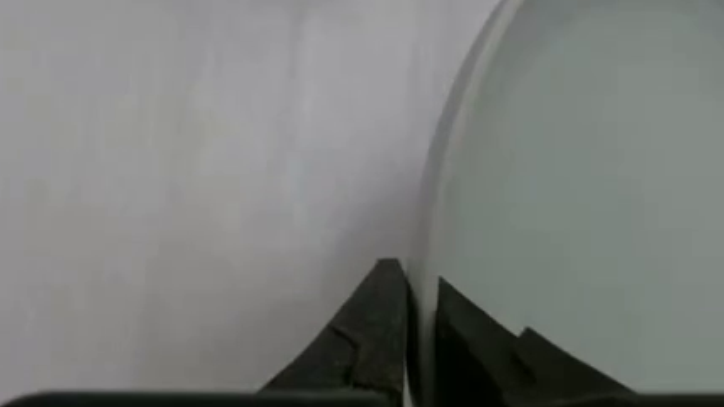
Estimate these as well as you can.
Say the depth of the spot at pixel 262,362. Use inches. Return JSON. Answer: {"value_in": 7.8}
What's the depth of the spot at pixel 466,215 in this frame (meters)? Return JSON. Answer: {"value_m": 0.121}
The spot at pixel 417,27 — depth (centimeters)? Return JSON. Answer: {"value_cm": 23.9}
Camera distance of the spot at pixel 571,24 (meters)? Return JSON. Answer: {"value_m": 0.133}
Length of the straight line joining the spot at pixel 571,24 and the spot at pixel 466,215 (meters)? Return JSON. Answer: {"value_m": 0.055}
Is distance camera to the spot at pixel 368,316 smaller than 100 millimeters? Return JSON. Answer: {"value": true}
